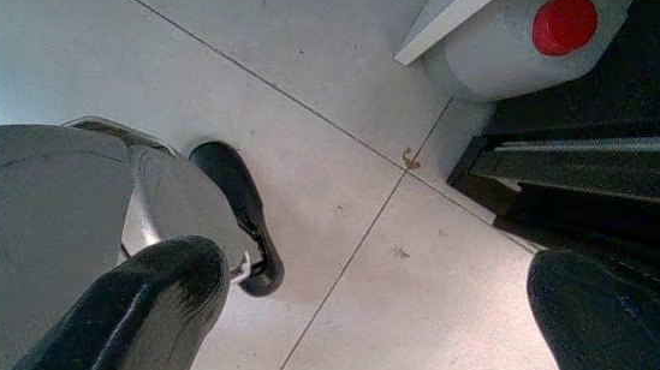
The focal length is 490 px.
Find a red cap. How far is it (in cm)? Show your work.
Pixel: (564, 25)
Endpoints: (551, 0), (576, 50)
Size in the image = √((576 − 551)² + (50 − 0)²) = 56 px
Real size ≈ 4.5 cm
Distance = focal length × real size ÷ size in the image = 490 × 4.5 ÷ 56 = 39.4 cm
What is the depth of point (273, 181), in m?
0.604
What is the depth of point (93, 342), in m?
0.063
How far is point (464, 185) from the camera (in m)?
0.588
